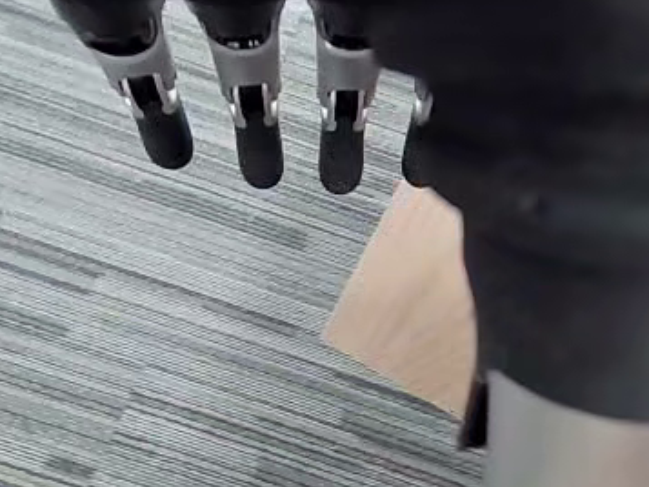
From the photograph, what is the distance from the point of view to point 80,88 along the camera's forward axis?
0.762m

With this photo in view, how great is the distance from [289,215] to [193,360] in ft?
0.742

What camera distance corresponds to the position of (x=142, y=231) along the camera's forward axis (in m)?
0.667

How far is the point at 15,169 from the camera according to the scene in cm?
67.9

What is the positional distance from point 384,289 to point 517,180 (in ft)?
1.290

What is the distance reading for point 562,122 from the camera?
0.044 meters

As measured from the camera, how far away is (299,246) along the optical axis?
695mm

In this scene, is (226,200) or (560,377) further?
(226,200)

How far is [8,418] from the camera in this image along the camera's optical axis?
0.532 metres

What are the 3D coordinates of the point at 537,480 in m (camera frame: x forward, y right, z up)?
(0.059, 0.024, -0.026)

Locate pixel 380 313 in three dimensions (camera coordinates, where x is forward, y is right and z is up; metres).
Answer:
(0.467, 0.049, -0.060)

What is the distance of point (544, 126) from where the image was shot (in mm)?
45

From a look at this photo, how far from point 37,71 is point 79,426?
19.26 inches

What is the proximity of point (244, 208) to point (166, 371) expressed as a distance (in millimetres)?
232

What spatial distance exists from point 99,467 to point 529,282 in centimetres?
57.2

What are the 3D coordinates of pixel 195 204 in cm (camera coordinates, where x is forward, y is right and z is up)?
(69.9, -16.2, 4.8)

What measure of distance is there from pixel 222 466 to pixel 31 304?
27.2cm

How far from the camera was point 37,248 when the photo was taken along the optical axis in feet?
2.071

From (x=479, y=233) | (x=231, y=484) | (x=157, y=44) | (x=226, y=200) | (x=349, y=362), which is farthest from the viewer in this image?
(x=226, y=200)

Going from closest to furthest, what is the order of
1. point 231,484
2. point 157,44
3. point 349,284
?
1. point 157,44
2. point 349,284
3. point 231,484

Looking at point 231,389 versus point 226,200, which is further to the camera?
point 226,200

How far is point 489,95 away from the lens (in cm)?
4.7

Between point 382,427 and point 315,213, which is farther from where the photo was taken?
point 315,213
